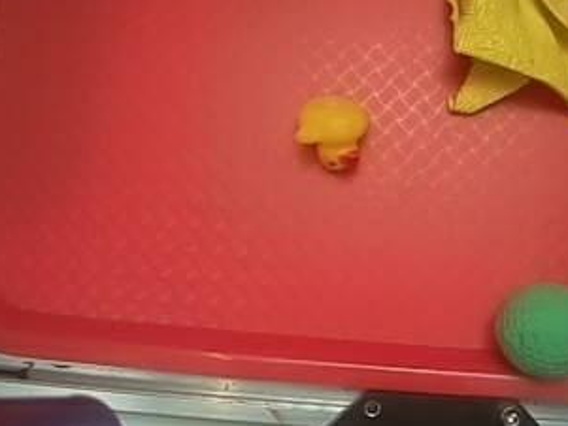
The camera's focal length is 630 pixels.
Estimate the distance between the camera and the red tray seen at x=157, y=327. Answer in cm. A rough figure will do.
Approx. 30 centimeters.

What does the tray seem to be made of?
Smooth, textured plastic

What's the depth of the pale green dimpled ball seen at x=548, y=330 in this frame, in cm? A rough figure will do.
Approx. 25 centimeters.

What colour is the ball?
The ball is green.

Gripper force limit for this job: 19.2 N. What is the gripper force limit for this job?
19.2 N

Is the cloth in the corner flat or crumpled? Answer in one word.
Crumpled

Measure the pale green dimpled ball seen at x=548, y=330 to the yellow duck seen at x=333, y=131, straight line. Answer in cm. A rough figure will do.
Approx. 13 centimeters.

